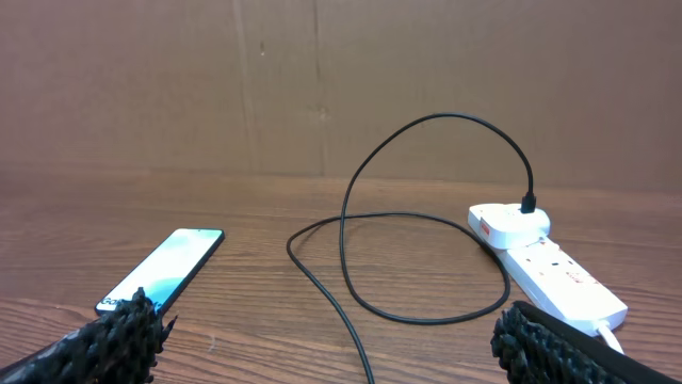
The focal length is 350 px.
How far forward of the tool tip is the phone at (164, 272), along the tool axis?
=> Approx. 0.250 m.
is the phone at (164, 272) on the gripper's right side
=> No.
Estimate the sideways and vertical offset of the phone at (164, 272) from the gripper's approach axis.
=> Left 0.203 m, then down 0.181 m.
